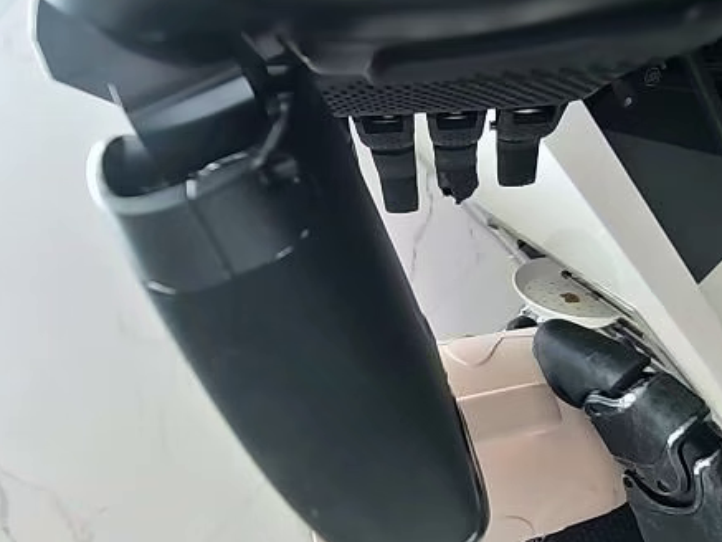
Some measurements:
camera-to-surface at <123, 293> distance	30 inches
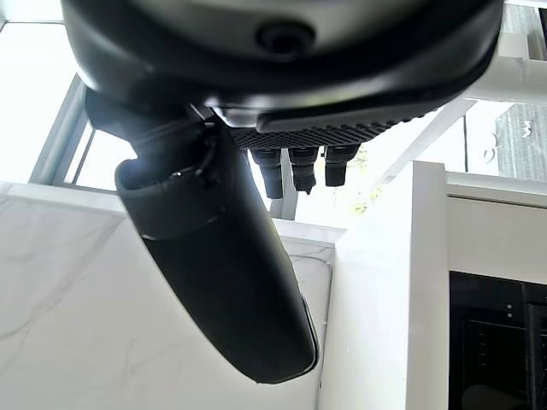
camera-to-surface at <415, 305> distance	10 inches
